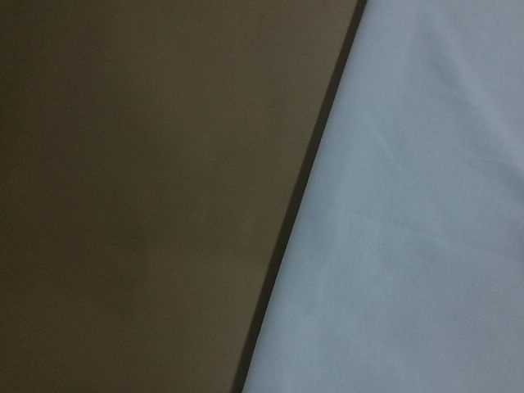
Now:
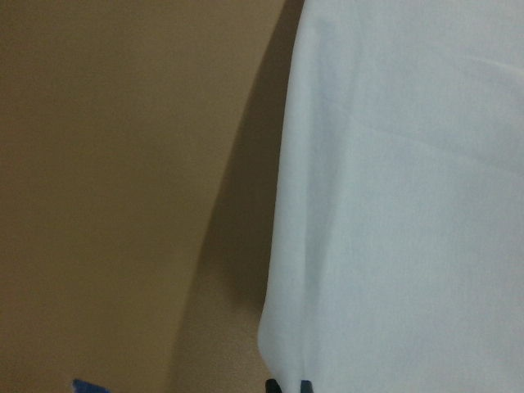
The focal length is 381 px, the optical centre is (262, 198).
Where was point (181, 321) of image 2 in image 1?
out of view
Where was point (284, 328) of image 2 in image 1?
out of view
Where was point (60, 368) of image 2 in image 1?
out of view
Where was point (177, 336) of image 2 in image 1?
out of view
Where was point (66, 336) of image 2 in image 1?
out of view
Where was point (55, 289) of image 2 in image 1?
out of view
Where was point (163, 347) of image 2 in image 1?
out of view
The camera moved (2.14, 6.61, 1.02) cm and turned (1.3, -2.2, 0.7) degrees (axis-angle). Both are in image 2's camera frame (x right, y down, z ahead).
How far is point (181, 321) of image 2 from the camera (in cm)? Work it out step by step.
In image 1: out of view, so can't triangulate
Depth ~ 18.9 cm
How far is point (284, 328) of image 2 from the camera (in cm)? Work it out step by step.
In image 1: out of view, so can't triangulate
Depth ~ 16.4 cm
